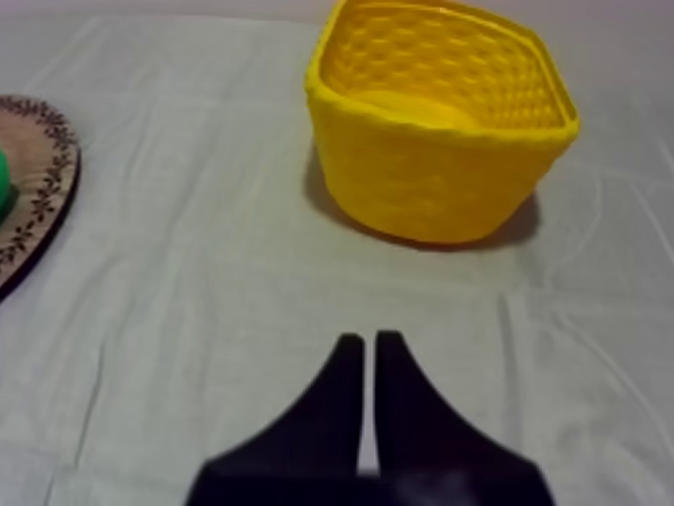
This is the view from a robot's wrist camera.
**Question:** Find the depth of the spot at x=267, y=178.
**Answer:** Approximately 40.0 centimeters.

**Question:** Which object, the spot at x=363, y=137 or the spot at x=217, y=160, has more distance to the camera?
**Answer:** The spot at x=217, y=160.

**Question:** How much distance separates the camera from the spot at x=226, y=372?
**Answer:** Approximately 28.8 centimeters.

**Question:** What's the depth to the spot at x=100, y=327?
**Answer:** Approximately 29.6 centimeters.

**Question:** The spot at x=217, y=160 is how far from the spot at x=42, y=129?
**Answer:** Approximately 17.3 centimeters.

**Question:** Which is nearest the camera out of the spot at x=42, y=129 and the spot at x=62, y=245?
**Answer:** The spot at x=62, y=245.

